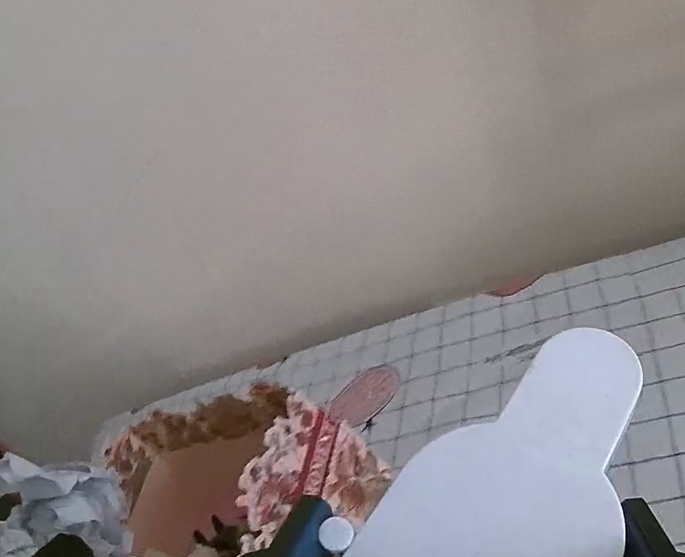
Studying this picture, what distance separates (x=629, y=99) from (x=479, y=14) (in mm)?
146

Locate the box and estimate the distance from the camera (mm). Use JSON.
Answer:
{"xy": [309, 472], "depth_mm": 288}

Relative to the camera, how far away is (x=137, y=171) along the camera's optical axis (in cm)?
55.0

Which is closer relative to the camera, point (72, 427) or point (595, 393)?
point (595, 393)

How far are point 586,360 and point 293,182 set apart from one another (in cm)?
42.8

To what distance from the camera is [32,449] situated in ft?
3.89

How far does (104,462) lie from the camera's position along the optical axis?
15.51 inches

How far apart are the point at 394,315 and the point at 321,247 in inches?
4.57

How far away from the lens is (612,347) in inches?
4.51

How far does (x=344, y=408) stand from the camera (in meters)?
0.45

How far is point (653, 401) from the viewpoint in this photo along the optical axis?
0.902 ft

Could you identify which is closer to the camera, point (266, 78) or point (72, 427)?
point (266, 78)

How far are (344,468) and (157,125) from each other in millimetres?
400

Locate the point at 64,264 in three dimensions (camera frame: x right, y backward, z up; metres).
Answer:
(-0.417, -0.679, 0.037)

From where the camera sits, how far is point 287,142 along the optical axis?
48.7 centimetres

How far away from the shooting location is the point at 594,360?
0.11m

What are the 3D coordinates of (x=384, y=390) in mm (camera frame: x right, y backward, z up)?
(36, -436, -97)

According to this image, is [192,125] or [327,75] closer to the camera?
[327,75]
